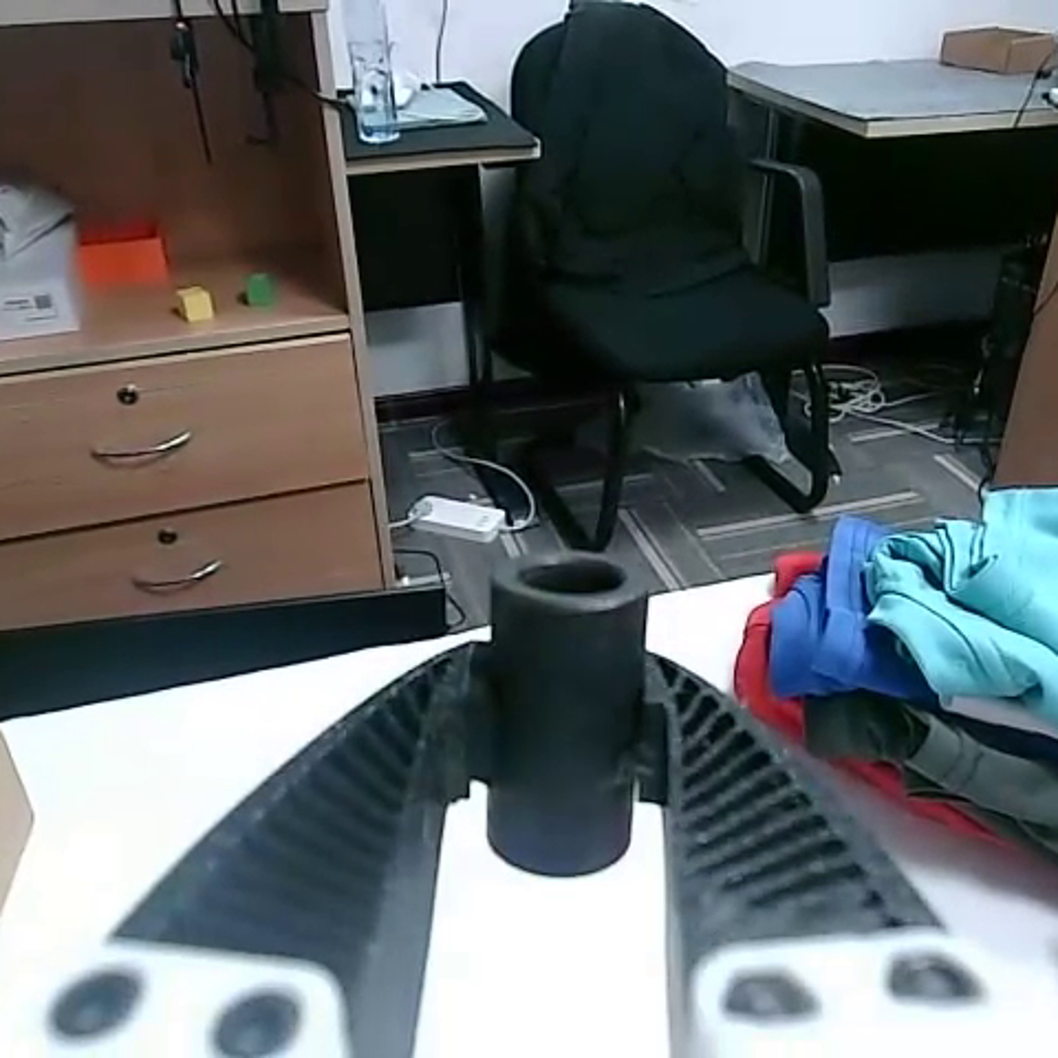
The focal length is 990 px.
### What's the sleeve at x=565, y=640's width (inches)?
0.7 inches.

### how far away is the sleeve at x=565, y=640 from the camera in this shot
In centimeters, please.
11.7 centimeters.

